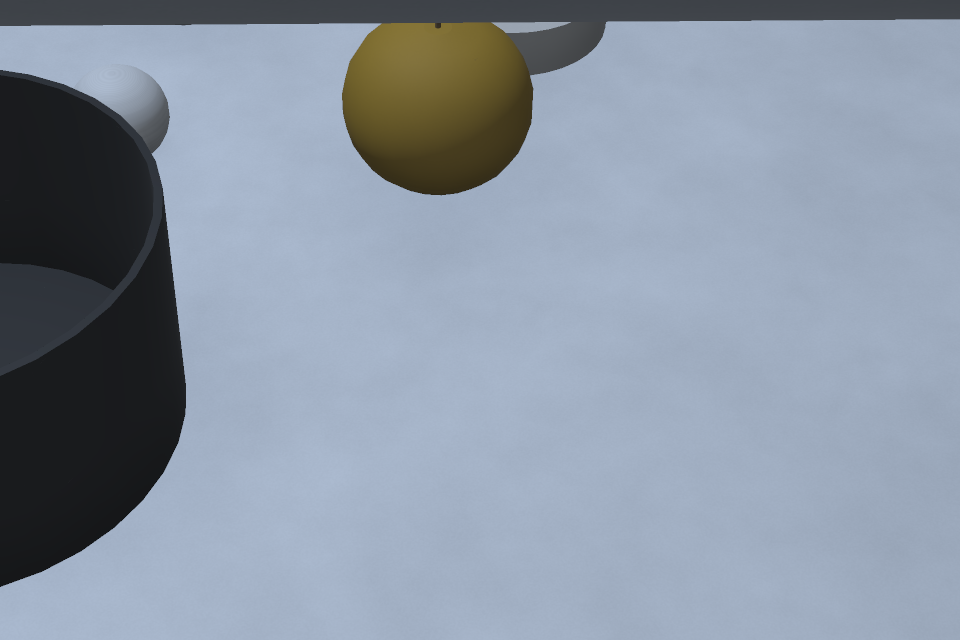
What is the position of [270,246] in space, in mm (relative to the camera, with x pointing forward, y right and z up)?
(663, -86, 30)

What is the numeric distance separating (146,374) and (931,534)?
274 mm

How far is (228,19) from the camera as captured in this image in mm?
224

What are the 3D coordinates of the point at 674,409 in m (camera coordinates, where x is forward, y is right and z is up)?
(0.601, 0.072, -0.033)

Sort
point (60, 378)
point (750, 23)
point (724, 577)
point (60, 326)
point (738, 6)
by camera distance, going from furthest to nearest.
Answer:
1. point (750, 23)
2. point (60, 326)
3. point (724, 577)
4. point (60, 378)
5. point (738, 6)

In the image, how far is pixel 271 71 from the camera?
2.463 ft

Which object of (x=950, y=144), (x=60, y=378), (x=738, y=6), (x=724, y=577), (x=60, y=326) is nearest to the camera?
(x=738, y=6)

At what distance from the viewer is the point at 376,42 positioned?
652 mm

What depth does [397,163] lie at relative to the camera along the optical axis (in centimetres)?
65.2

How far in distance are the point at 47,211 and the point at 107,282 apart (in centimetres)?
3.6

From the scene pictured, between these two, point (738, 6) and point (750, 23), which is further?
point (750, 23)

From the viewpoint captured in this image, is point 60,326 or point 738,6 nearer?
point 738,6

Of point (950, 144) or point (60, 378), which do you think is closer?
point (60, 378)

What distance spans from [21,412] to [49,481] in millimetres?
36

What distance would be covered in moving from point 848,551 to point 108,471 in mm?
252

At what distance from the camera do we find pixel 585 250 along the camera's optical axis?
0.665 metres

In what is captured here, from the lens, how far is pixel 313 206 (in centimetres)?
68.2

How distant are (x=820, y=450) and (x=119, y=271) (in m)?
0.274

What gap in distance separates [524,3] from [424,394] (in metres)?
0.384

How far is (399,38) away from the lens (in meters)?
0.647

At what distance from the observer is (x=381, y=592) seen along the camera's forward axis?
53.9 cm

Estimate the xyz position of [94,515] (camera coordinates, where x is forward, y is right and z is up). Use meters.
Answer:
(0.544, -0.130, -0.066)

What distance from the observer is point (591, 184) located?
0.695 meters
